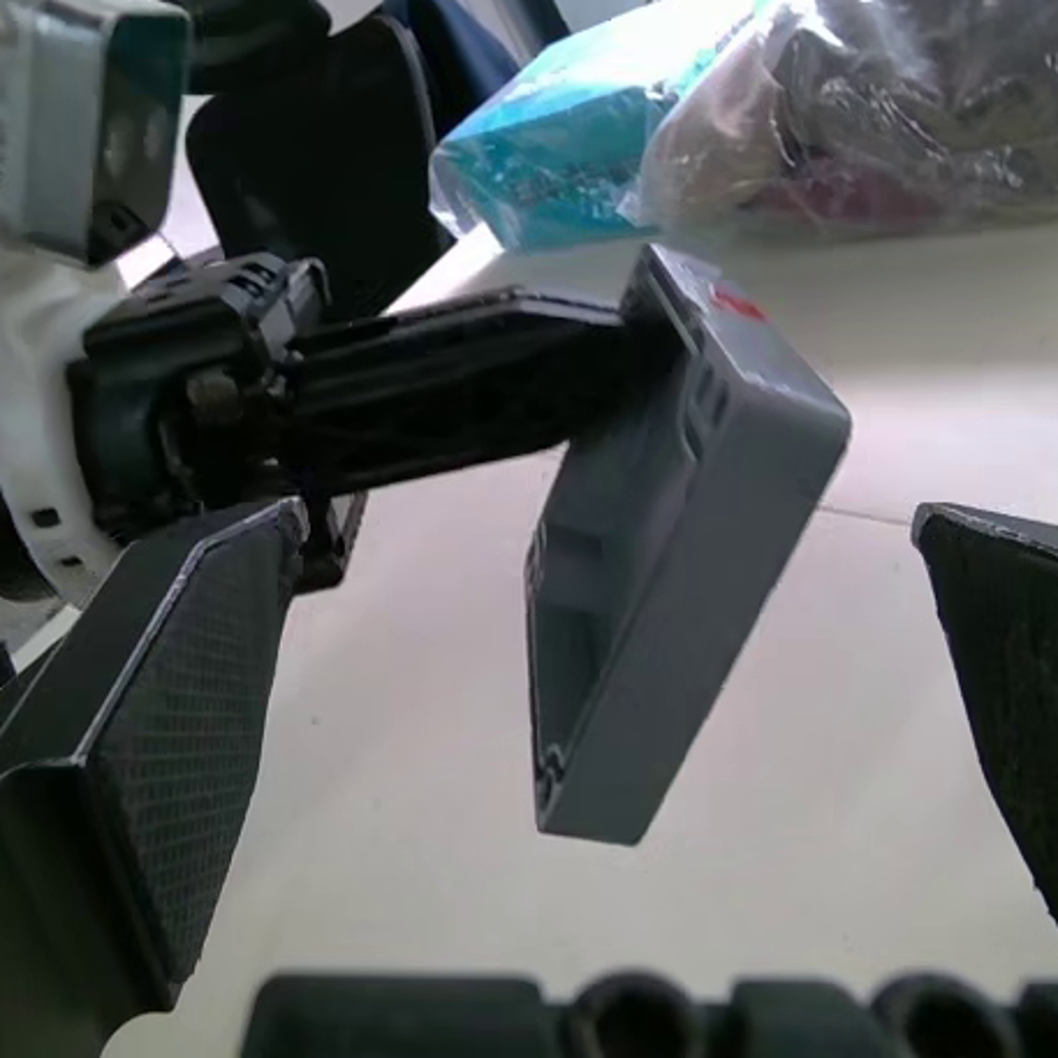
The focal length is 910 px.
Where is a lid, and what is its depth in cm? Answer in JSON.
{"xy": [677, 526], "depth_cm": 10.3}
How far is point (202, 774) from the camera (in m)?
0.07
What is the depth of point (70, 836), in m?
0.06
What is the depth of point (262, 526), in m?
0.10
